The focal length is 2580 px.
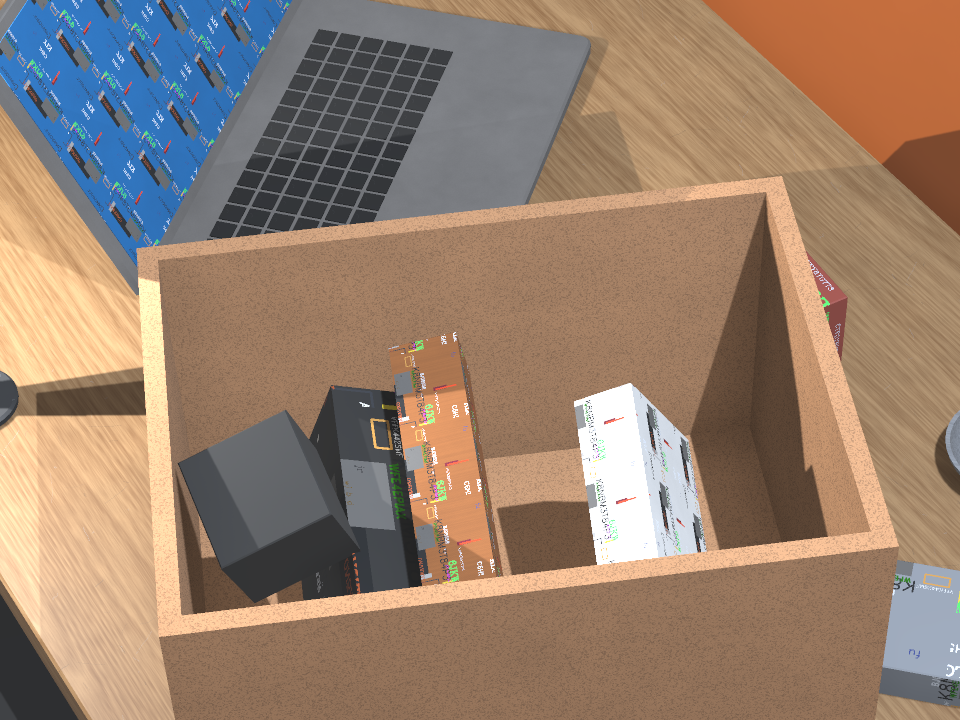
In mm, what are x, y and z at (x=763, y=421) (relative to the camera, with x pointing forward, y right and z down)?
(1691, 186, 40)

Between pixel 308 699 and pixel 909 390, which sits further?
pixel 909 390

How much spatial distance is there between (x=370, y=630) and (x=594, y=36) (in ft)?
2.57

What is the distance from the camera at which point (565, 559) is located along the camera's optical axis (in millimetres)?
1672

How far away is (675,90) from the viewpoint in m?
1.99

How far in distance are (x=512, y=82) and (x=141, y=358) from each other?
38.1cm

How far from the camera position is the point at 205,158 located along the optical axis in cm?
192.5

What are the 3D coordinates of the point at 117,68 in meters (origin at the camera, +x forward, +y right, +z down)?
(1.847, -0.260, -0.209)

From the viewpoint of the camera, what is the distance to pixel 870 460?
4.711 feet

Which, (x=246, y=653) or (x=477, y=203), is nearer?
(x=246, y=653)

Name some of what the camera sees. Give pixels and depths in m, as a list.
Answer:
- laptop (278,113): 1.970 m

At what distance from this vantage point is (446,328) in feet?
5.38

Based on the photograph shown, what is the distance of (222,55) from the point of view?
1.96 meters

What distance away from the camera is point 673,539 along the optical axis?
151.6 centimetres

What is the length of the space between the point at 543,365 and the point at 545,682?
29.5 centimetres

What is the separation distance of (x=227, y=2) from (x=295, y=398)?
17.13 inches

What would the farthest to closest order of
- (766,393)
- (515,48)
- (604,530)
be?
(515,48) > (766,393) > (604,530)

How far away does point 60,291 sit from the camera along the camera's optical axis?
1.86 metres
